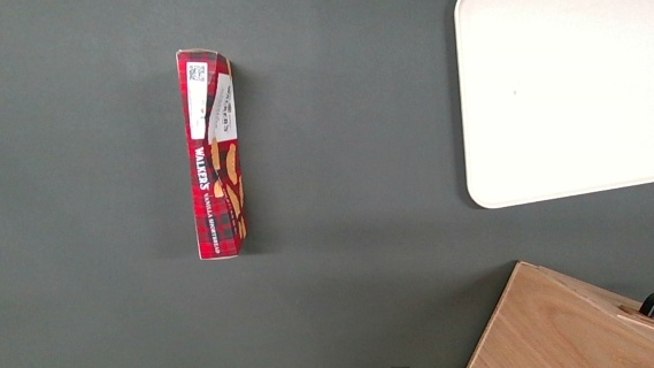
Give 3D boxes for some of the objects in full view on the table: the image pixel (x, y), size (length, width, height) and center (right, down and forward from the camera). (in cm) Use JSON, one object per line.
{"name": "red Walkers cookie box", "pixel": [205, 76], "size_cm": [20.6, 4.6, 11.0], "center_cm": [-12.1, -3.1, 49.4]}

